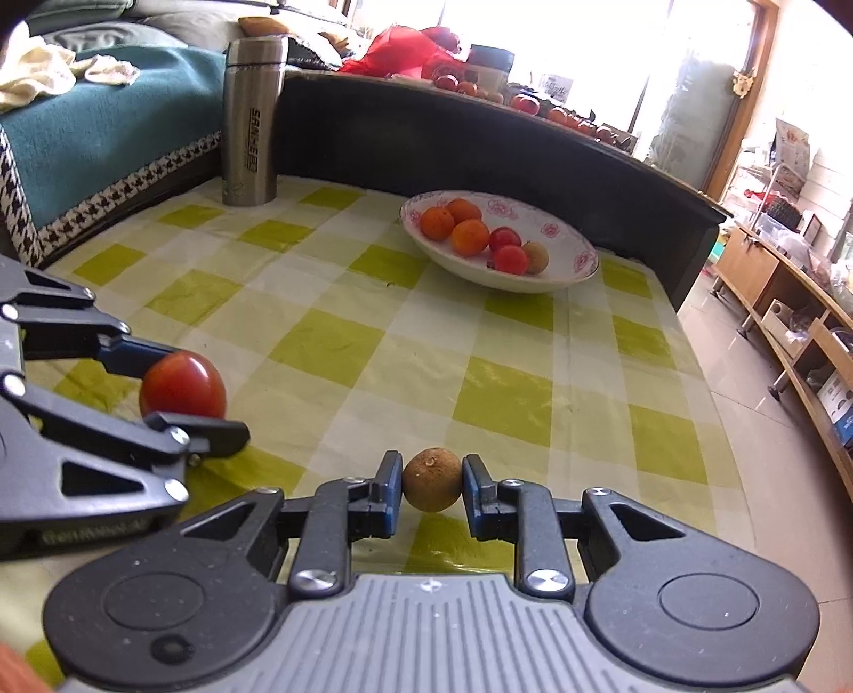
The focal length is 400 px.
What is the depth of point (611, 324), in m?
0.31
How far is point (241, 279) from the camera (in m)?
0.27
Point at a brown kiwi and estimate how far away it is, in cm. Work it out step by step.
Pixel: (433, 472)
Edges: (432, 448), (432, 512)
Span in the image = 512 - 448 = 64 px
Real span ≈ 2.3 cm
Distance = focal length × real span / span in the image = 400 × 2.3 / 64 = 14.4 cm
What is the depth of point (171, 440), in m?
0.11
